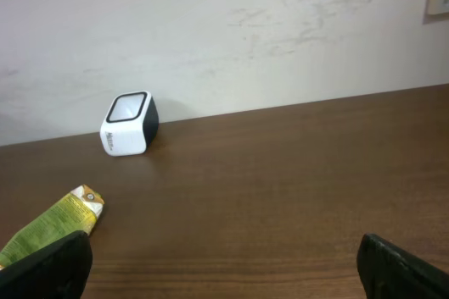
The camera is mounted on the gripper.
From the fingertips, the distance to the green packet comes to 32.0 cm.
